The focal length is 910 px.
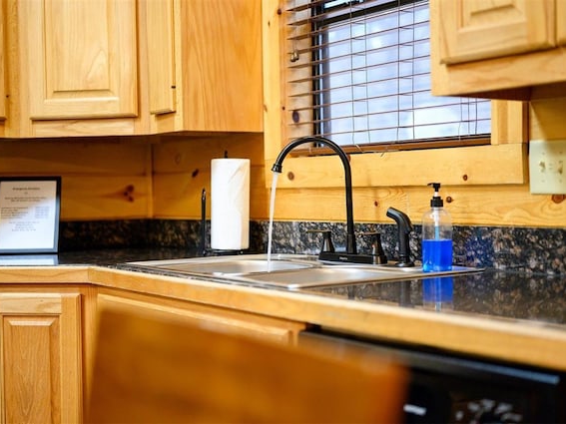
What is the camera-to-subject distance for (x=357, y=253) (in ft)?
7.71

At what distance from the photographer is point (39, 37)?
2.84 metres

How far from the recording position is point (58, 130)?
2858mm

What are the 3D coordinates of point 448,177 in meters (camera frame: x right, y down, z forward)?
(0.40, -0.08, 2.20)

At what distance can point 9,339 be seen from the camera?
2486 millimetres

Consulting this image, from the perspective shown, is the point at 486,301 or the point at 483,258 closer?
the point at 486,301

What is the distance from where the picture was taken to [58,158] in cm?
325

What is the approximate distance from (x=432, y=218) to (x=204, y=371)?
1.33 metres

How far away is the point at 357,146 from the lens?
256 cm

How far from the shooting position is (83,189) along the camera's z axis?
3.30m

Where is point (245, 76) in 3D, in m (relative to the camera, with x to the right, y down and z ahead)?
(-0.12, -0.42, 2.79)

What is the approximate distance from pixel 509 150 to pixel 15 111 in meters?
1.58

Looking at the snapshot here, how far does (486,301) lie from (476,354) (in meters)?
0.24

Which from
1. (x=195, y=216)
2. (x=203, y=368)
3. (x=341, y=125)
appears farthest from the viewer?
(x=195, y=216)

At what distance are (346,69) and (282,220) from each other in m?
0.49

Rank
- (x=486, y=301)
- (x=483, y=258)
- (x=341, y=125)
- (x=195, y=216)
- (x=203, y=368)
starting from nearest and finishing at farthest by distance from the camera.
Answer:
(x=203, y=368)
(x=486, y=301)
(x=483, y=258)
(x=341, y=125)
(x=195, y=216)

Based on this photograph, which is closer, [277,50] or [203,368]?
[203,368]

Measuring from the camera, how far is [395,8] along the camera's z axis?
8.00ft

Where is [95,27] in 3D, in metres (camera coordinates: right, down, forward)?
(-0.58, -0.57, 2.82)

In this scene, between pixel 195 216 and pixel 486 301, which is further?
pixel 195 216

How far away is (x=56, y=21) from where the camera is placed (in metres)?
2.83

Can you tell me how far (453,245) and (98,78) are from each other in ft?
4.16

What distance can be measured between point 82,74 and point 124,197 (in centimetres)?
67
